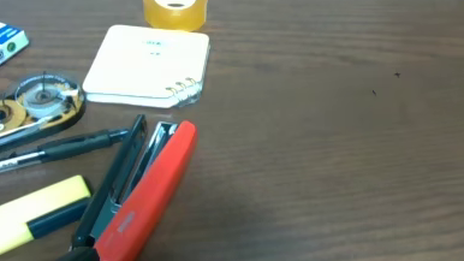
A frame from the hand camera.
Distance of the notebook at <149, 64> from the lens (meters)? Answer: 0.29 meters.
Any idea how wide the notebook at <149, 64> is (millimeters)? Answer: 81 millimeters.
